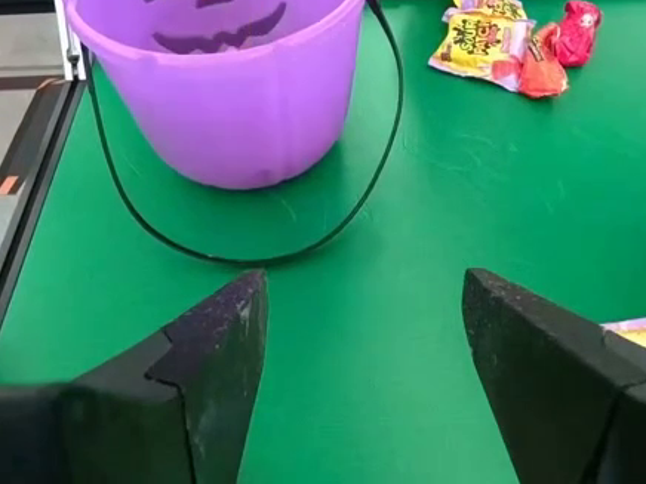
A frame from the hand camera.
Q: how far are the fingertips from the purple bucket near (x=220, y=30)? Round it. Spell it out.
Thirty-four centimetres.

